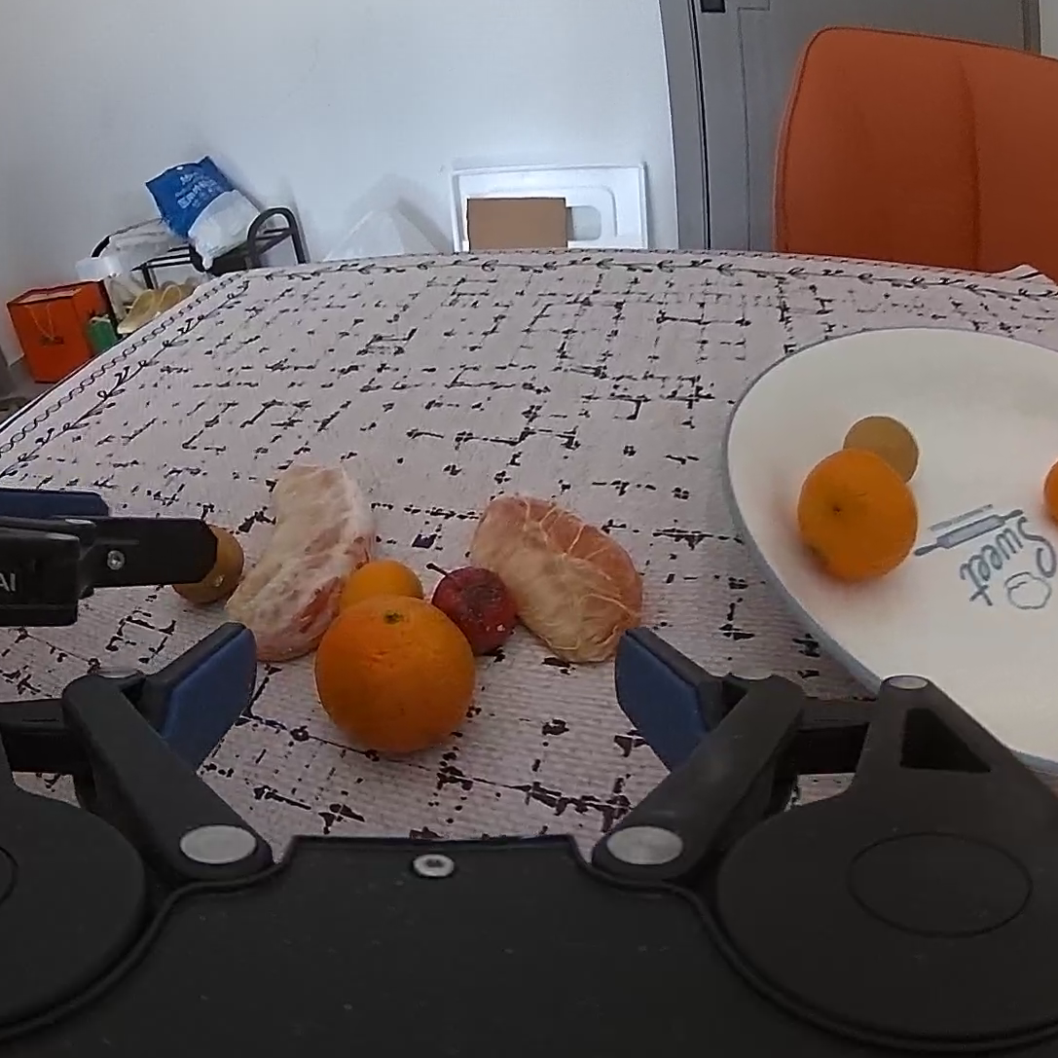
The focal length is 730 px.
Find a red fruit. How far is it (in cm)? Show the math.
Position in the image: (474, 599)
Endpoints: (449, 572), (507, 638)
Size in the image = √((507 - 449)² + (638 - 572)²) = 88 px
Physical size ≈ 2.5 cm
Distance = focal length · physical size / size in the image = 730 · 2.5 / 88 = 20.7 cm
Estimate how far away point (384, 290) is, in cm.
46.7
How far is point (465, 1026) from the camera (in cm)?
3.8
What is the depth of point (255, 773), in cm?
18.0
